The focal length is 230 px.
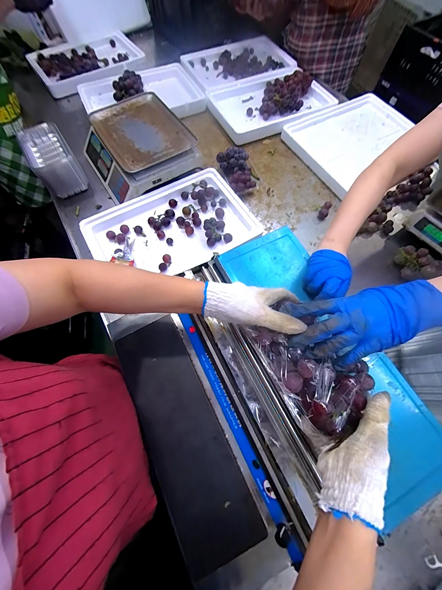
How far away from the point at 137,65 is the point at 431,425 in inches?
70.92

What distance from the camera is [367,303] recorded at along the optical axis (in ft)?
0.91

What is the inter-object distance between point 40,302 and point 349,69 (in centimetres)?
161.5

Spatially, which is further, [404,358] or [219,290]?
[404,358]

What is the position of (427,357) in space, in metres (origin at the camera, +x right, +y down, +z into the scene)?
(0.396, 0.119, 0.434)

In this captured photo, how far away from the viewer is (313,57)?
1046mm

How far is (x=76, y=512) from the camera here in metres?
0.20

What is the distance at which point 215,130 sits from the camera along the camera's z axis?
93.1cm

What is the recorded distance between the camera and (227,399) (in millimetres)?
405

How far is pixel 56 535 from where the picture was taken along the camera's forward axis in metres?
0.18

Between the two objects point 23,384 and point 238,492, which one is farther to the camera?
point 238,492

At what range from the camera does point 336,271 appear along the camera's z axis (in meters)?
0.37

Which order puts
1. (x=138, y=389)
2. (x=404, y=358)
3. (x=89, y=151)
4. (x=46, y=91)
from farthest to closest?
1. (x=46, y=91)
2. (x=89, y=151)
3. (x=404, y=358)
4. (x=138, y=389)

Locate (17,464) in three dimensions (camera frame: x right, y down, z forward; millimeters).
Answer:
(-149, 124, 167)

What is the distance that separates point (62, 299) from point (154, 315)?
20.3 centimetres

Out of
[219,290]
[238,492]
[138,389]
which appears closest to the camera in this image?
[219,290]

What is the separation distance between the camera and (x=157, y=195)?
0.72 meters

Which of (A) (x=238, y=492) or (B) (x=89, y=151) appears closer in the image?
(A) (x=238, y=492)

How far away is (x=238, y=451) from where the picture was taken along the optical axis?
38.8 cm

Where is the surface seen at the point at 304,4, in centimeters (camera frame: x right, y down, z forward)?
(34.7, -121.3, 94.7)

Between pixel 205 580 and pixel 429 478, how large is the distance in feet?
1.26

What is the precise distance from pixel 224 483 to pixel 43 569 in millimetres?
267

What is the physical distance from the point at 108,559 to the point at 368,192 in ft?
2.06
